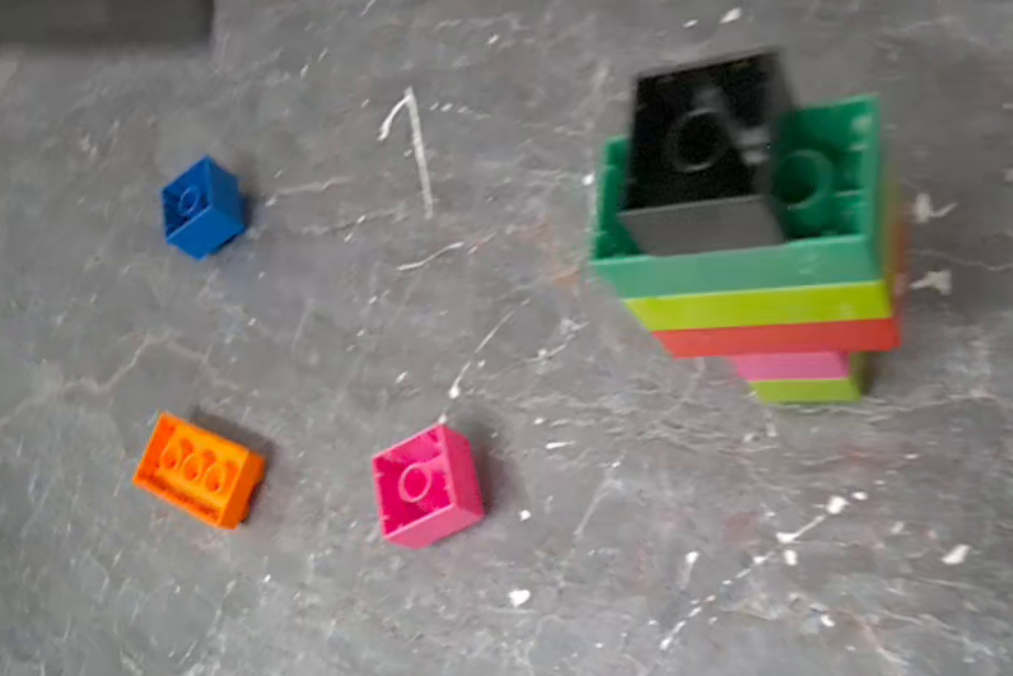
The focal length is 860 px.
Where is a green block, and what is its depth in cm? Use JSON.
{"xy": [788, 391], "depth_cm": 26.8}
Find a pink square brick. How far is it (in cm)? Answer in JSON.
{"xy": [432, 503], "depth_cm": 30.7}
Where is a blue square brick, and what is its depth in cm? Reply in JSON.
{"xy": [202, 195], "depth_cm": 41.0}
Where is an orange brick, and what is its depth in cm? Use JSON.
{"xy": [202, 471], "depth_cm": 37.1}
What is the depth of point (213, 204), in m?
0.398
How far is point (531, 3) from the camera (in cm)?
37.6
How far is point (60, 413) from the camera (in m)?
0.444
